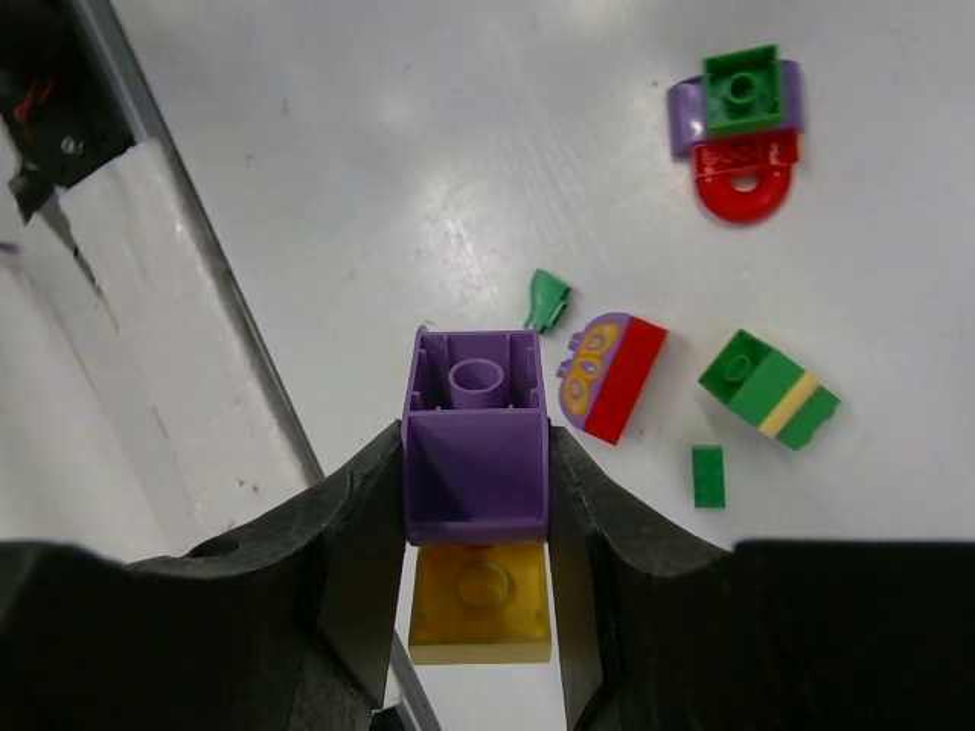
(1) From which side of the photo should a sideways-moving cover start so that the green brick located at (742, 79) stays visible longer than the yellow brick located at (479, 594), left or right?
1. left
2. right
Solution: 1.
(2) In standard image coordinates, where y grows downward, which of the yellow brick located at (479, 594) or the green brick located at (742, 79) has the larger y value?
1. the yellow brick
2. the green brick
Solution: 1.
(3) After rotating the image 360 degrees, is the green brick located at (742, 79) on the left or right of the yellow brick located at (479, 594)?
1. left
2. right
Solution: 2.
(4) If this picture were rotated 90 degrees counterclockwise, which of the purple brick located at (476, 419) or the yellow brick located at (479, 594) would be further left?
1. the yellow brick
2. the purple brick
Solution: 2.
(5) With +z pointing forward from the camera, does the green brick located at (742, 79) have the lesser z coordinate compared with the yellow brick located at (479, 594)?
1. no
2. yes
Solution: 1.
